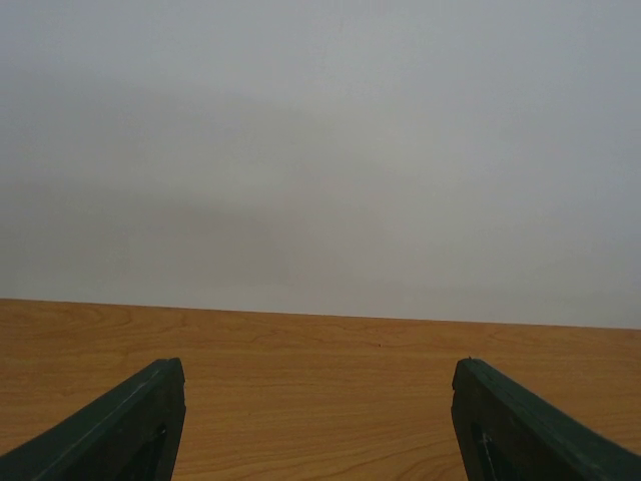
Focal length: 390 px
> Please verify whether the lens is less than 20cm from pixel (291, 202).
nope
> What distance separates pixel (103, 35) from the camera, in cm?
25.4cm
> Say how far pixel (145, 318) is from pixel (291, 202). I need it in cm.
22.2cm
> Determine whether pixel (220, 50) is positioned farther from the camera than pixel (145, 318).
nope
